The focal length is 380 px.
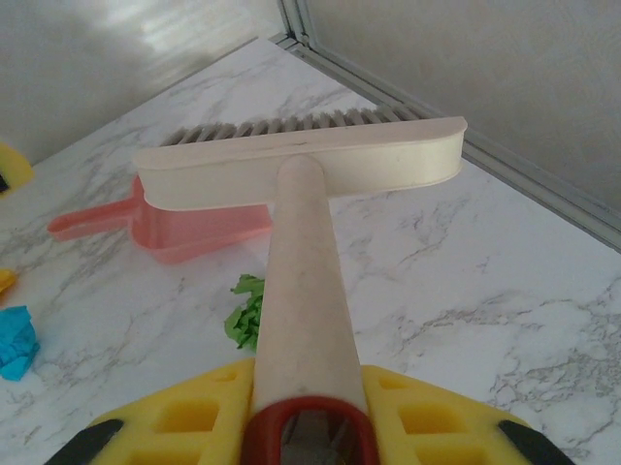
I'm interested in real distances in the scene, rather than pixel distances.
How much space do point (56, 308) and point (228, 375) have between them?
35.6cm

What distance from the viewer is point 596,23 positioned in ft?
0.828

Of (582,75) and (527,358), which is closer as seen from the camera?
(527,358)

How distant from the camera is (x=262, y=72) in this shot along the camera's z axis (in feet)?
1.722

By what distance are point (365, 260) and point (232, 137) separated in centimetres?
15.5

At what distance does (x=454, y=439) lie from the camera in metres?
0.060

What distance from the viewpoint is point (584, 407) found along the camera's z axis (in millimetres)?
211

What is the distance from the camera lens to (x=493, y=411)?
0.068m

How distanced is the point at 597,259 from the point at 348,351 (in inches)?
10.24

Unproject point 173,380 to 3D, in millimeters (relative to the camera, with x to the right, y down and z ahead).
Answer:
(-103, 109, 285)

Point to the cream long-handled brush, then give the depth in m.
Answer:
(301, 174), 0.146 m

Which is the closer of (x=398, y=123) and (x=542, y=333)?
(x=398, y=123)

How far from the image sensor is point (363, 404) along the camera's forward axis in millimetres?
69

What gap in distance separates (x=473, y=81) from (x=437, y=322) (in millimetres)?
252

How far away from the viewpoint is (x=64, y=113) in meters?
0.528

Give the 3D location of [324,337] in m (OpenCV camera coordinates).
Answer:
(0.003, 0.021, 0.079)

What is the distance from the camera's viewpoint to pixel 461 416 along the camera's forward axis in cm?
6.8

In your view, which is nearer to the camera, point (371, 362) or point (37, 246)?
point (371, 362)
